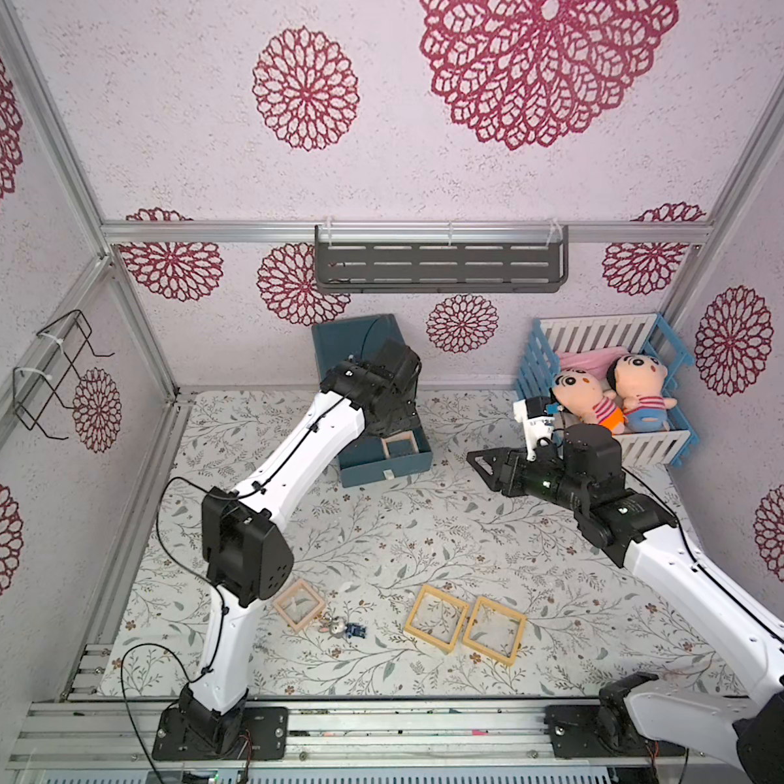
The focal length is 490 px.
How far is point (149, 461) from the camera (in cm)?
116.1
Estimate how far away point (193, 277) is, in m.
1.045
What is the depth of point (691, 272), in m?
1.008
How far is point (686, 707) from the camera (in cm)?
55.7
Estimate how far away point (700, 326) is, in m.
1.032
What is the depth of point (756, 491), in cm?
87.6
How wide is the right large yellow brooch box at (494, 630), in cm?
9.5
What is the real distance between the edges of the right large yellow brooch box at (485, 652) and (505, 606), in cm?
8.7
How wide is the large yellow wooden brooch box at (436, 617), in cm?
9.7
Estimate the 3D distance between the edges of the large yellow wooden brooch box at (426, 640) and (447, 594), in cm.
8.9
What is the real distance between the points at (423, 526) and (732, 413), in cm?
63.8
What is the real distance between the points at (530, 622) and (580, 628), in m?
0.090
